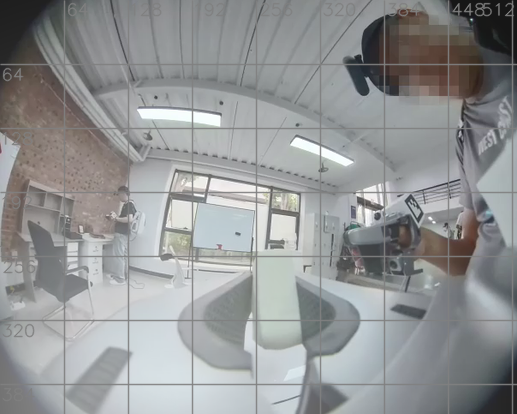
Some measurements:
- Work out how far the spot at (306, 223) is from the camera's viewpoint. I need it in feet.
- 10.5 ft
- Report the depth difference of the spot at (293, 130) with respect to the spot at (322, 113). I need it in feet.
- 1.5 ft
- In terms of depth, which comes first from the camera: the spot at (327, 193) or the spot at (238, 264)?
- the spot at (238, 264)
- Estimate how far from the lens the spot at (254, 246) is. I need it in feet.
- 10.6 ft
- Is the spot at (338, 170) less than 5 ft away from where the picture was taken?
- no
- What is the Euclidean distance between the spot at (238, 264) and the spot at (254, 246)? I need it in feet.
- 2.0 ft
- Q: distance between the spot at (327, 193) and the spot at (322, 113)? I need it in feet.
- 9.3 ft
